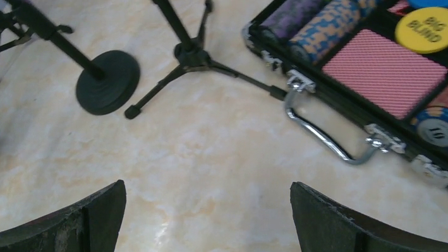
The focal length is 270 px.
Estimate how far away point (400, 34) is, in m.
0.269
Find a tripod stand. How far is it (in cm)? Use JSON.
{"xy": [3, 21], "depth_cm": 48.9}
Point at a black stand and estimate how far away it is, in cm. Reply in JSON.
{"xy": [191, 55], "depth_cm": 32.7}
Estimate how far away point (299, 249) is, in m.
0.252
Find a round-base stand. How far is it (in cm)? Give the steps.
Location: (103, 95)
Edge pixels: (84, 109), (131, 56)
Size in pixels = sqrt((131 - 84)^2 + (109 - 56)^2) = 71 px
Actual size: about 10.5 cm
Distance = focal length * actual size / size in pixels = 270 * 10.5 / 71 = 39.9 cm
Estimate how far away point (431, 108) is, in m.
0.220
